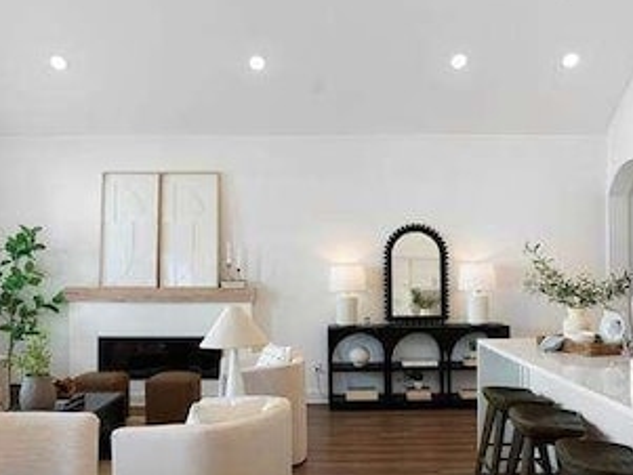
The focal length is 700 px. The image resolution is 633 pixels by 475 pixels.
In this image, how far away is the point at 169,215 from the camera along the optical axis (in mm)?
7379

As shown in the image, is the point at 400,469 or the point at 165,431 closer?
the point at 165,431

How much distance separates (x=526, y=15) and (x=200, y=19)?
285cm

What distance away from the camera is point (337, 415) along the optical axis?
6.70 m

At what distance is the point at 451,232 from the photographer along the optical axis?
24.2 ft

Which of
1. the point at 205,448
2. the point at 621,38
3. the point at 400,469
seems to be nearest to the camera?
the point at 205,448

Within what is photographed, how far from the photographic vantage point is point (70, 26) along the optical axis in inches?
251

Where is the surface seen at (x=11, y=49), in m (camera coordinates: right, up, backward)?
(-2.80, 1.72, -6.60)

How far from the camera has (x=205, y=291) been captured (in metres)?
7.14

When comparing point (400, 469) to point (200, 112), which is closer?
point (400, 469)

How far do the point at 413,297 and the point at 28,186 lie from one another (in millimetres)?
4255

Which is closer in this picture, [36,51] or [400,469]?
[400,469]

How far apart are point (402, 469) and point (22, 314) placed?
14.0 feet

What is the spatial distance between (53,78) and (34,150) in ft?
3.35

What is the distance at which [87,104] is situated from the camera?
7195 mm

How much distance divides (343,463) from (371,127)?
3729 mm

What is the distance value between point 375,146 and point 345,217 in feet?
2.71

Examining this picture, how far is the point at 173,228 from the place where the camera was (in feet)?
24.1

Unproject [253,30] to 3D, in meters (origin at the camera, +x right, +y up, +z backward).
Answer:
(-0.56, 1.84, -6.35)

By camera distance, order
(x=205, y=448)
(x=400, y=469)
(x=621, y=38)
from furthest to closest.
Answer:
(x=621, y=38) → (x=400, y=469) → (x=205, y=448)

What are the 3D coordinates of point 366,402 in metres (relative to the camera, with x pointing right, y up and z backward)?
(0.52, -1.67, -6.98)

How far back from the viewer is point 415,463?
4.92 m

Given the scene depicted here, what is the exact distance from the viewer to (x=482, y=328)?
701 cm
